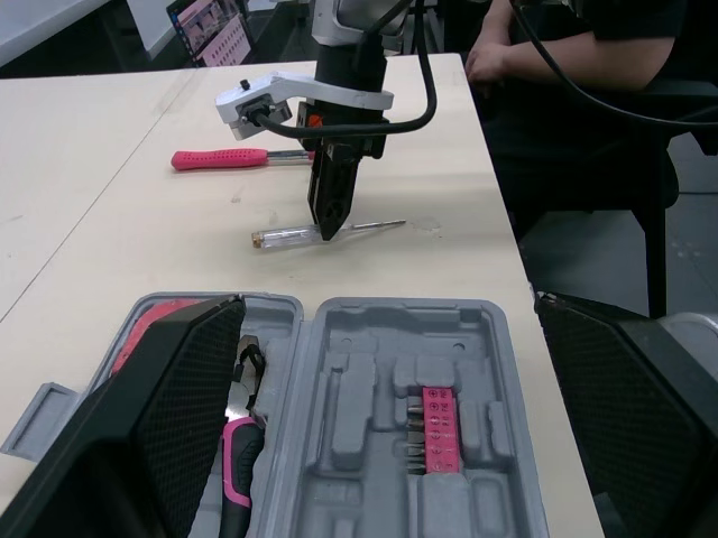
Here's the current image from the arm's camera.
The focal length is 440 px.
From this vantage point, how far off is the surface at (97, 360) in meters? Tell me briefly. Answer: 0.295 metres or so.
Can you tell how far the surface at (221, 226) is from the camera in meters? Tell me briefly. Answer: 0.382 metres.
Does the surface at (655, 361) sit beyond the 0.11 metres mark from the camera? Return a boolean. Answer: False
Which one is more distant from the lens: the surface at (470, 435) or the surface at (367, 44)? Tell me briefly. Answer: The more distant is the surface at (367, 44).
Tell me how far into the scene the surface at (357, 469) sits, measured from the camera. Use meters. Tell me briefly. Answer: Its depth is about 0.217 metres.
